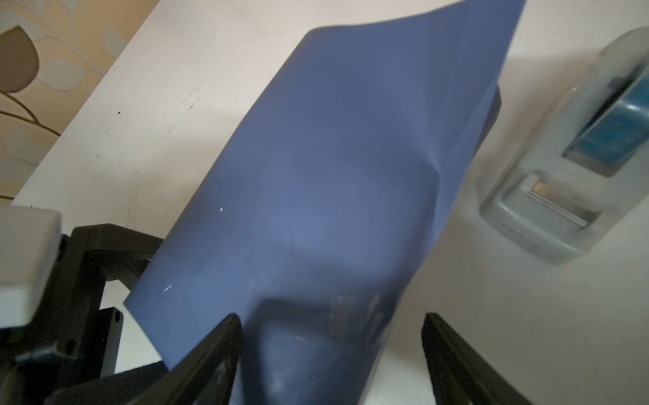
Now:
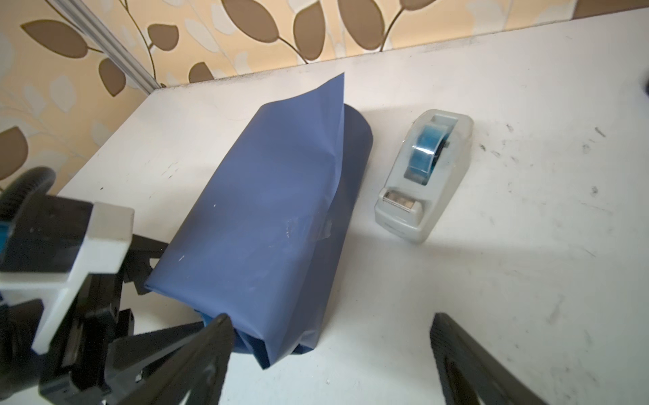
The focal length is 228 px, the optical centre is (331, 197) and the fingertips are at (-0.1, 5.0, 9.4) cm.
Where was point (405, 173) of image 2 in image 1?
[567, 149]
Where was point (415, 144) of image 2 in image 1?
[620, 97]
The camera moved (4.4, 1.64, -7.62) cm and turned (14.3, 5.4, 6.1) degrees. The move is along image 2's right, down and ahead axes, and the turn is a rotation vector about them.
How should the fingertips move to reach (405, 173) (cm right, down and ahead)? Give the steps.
In image 1: (567, 149)
Lens distortion: small
Corrected for the turn = (567, 149) rotated by (-14.3, -5.4, -6.1) degrees = (517, 187)
Disparity in x = 517 − 405 = 112 px
Pixels from centre = 517 − 331 = 186 px
Depth = (focal length × move right − pixels from centre × move ahead) ÷ disparity = (228 × 4.4 − 186 × (-7.62)) ÷ 112 = (1003.2 − (-1417.32)) ÷ 112 = 2420.52 ÷ 112 = 21.6 cm
Right of the camera ≈ 7.0 cm
Down from the camera ≈ -2.1 cm
Offset = (right, down, depth) − fingertips = (7.0, -2.1, 21.6) − (-0.1, 5.0, 9.4) = (7.1, -7.1, 12.2) cm
Between the fingers? no
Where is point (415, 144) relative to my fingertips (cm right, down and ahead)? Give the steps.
In image 1: (620, 97)
Lens distortion: small
Corrected for the turn = (620, 97) rotated by (-14.3, -5.4, -6.1) degrees = (544, 142)
Disparity in x = 544 − 415 = 129 px
Pixels from centre = 544 − 331 = 213 px
Depth = (focal length × move right − pixels from centre × move ahead) ÷ disparity = (228 × 4.4 − 213 × (-7.62)) ÷ 129 = (1003.2 − (-1623.06)) ÷ 129 = 2626.26 ÷ 129 = 20.4 cm
Right of the camera ≈ 7.4 cm
Down from the camera ≈ -4.4 cm
Offset = (right, down, depth) − fingertips = (7.4, -4.4, 20.4) − (-0.1, 5.0, 9.4) = (7.5, -9.4, 11.0) cm
Between the fingers? no
